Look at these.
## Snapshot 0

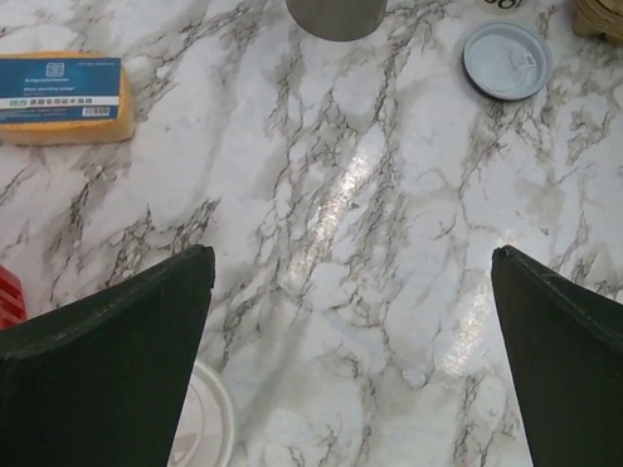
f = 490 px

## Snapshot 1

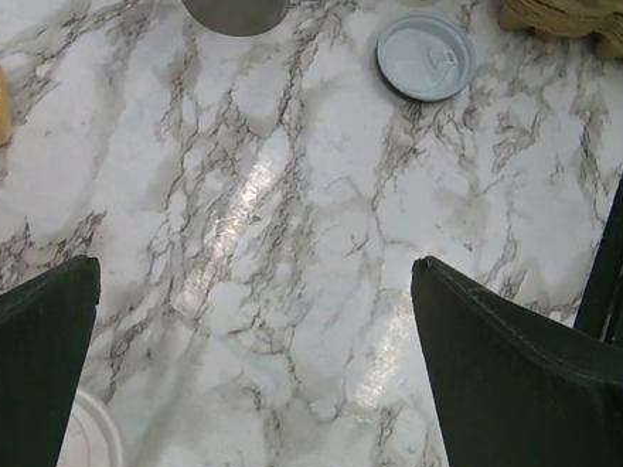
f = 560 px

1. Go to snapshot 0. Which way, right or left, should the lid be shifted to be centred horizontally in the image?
Left.
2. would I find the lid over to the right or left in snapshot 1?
Right.
